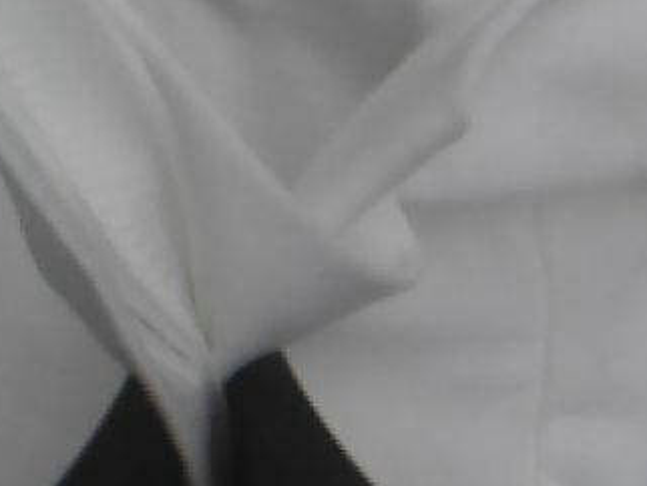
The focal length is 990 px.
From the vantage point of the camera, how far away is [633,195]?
20.1cm

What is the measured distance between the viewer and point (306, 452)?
0.09m

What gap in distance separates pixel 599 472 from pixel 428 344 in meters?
0.04

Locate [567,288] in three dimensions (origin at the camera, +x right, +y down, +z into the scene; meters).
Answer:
(0.046, 0.008, 0.202)

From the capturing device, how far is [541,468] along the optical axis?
20.2cm

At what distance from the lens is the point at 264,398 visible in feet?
0.34

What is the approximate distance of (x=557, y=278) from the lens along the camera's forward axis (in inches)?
7.95

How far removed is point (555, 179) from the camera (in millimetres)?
199

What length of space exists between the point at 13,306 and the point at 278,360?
0.11m

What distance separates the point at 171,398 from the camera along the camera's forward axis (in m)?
0.10

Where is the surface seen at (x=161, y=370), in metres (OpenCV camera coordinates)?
(-0.018, 0.014, 0.110)

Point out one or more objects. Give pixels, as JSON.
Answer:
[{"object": "T-shirt", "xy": [153, 223]}]

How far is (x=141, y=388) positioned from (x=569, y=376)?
11.7 centimetres

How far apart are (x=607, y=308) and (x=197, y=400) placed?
0.12 m

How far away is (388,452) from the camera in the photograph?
0.20 meters
